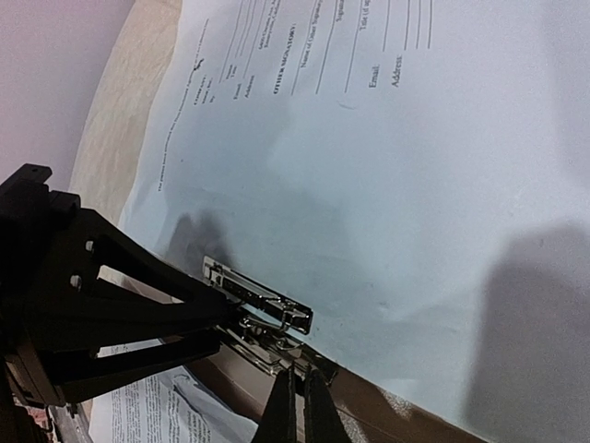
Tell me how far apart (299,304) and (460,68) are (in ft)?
0.318

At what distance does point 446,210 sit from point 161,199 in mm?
171

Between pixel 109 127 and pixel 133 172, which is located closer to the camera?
pixel 133 172

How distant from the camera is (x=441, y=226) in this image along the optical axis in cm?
8.3

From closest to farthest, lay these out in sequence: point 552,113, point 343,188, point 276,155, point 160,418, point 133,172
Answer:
point 552,113 < point 343,188 < point 276,155 < point 160,418 < point 133,172

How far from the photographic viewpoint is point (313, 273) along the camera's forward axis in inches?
4.27

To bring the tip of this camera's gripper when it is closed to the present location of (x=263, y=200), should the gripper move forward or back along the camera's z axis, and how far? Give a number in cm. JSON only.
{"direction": "forward", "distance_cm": 3.5}

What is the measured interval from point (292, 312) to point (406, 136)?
0.235ft

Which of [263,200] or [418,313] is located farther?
[263,200]

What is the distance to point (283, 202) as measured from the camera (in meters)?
0.122

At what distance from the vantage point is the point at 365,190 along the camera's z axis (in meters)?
0.100

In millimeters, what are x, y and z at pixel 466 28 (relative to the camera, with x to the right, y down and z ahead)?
(57, -64, 81)

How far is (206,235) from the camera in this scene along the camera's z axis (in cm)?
15.2

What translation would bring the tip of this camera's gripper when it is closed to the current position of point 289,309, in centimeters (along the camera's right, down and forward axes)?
(-0.4, -2.0, 1.8)

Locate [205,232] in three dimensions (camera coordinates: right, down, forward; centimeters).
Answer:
(-4.6, 0.6, 15.4)

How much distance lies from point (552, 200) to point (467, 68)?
0.156 feet

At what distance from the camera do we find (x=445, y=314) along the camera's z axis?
0.257ft

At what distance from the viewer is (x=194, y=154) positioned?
173 mm

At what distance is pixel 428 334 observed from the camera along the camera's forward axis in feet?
0.264

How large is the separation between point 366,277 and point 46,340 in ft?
0.360

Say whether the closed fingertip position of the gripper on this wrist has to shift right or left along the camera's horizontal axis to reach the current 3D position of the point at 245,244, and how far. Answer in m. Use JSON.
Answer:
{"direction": "left", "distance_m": 0.023}

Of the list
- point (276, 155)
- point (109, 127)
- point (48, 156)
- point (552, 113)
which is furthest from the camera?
point (48, 156)

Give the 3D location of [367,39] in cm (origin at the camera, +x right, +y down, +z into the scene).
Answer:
(2.7, -7.0, 10.6)

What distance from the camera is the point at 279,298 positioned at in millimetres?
115

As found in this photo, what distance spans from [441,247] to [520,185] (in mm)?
29

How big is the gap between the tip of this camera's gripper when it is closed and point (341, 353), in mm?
17
